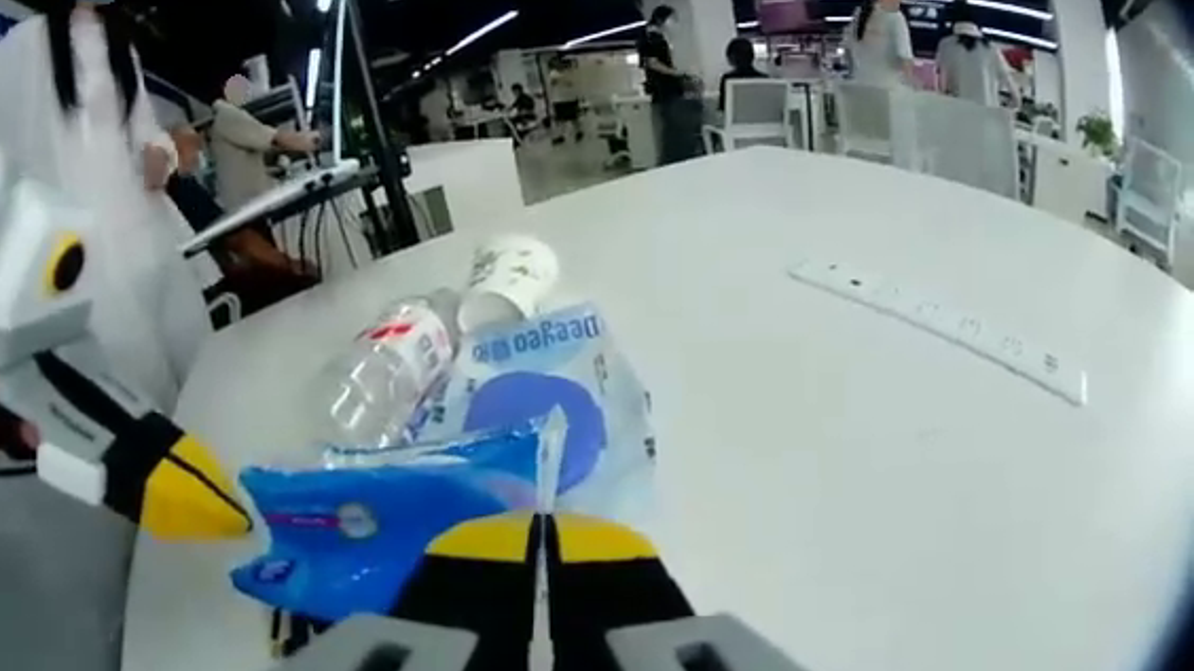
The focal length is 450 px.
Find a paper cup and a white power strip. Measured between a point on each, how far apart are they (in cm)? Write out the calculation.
Paper cup: at (513, 278), depth: about 32.1 cm
White power strip: at (871, 288), depth: about 29.9 cm
Difference in the image plane: about 30.1 cm
Depth difference = 32.1 - 29.9 = 2.2 cm
Straight-line distance = sqrt(difference in the image plane^2 + depth difference^2) = sqrt(30.1^2 + 2.2^2) = 30.2 cm
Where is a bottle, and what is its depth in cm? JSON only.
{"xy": [369, 394], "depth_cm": 24.3}
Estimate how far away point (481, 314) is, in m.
0.317
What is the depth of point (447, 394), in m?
0.270
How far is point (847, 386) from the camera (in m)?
0.218
